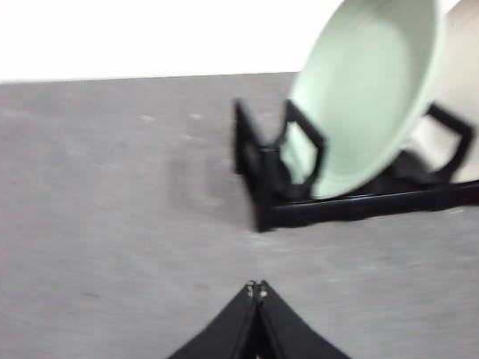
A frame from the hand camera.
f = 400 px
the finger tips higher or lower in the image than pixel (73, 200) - lower
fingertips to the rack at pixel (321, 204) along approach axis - 21 cm
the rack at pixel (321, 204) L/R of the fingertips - right
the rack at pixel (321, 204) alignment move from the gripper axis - right: 6 cm; down: 4 cm
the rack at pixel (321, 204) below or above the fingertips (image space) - above
